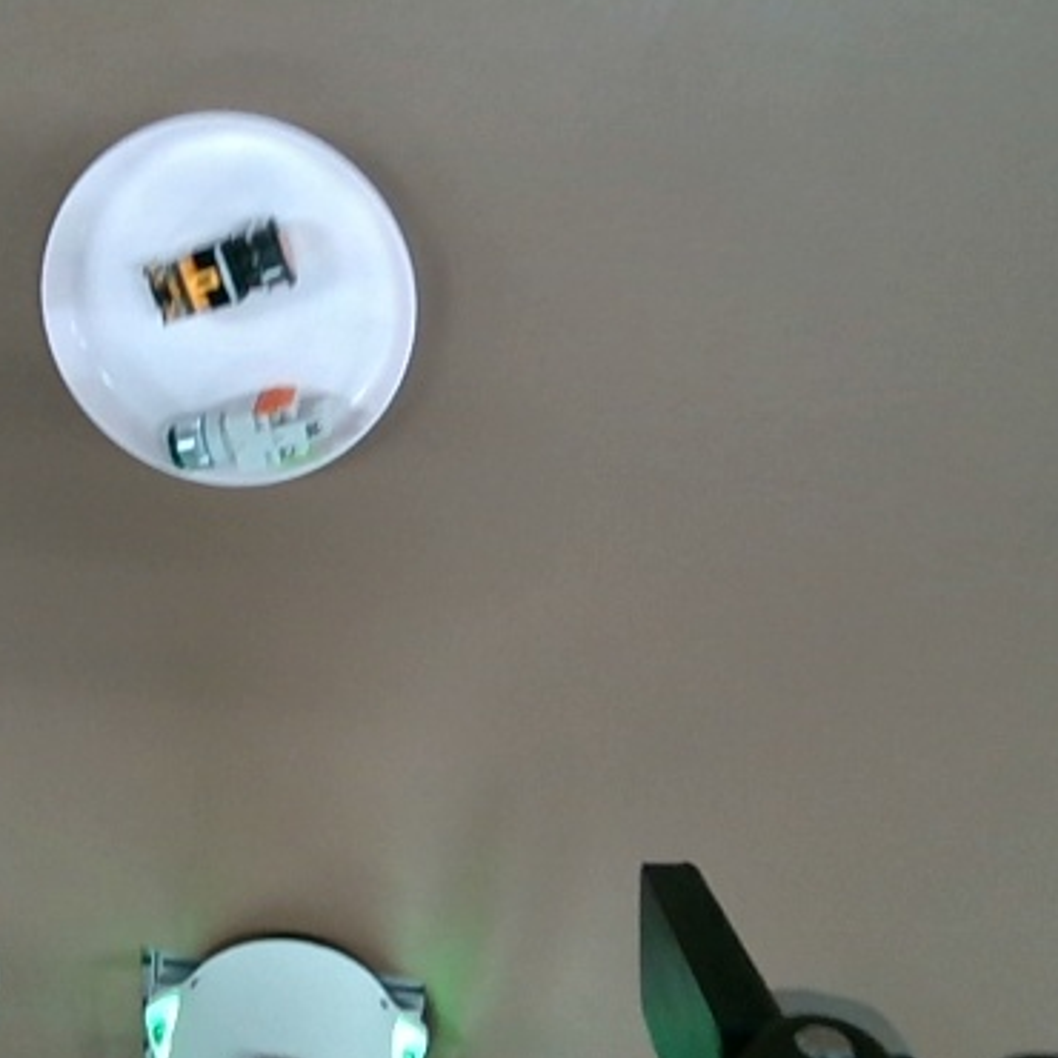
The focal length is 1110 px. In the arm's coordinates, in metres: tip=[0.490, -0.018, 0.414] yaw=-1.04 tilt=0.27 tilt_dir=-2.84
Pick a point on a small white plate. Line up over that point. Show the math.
Small white plate: pixel (187, 181)
Going straight down, the gripper lands at: (409, 297)
Offset right in the picture ≈ -0.107 m
Offset up in the picture ≈ 0.056 m
Picture right, in the arm's axes = (cos(yaw), sin(yaw)) = (cos(-1.04), sin(-1.04)) = (0.506, -0.862)
Picture up, in the arm's axes = (-sin(yaw), cos(yaw)) = (0.862, 0.506)
Move = offset right × picture right + offset up × picture up = -0.107 × (0.506, -0.862) + 0.056 × (0.862, 0.506) = (-0.006, 0.121) m
Target = tip + move = (0.490, -0.018) + (-0.006, 0.121) = (0.484, 0.103) m
Length of the move = √((-0.006)² + 0.121²) = 0.121 m
Lined up before the move (within 0.02 m)? 0.121 ≥ 0.02, so no
